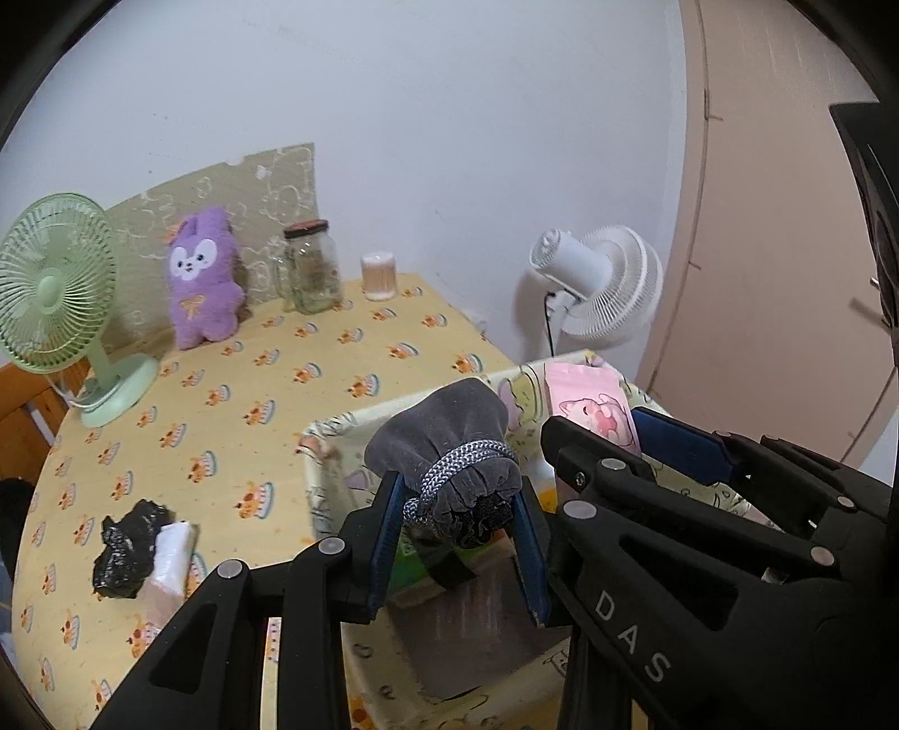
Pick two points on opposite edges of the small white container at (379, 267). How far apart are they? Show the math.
Physical span ≈ 5.6 cm
Opposite edges: (361, 277), (396, 275)
Apparent span = √((396 - 361)² + (277 - 275)²) = 35 px
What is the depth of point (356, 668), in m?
0.080
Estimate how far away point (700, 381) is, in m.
0.946
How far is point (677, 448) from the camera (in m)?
0.116
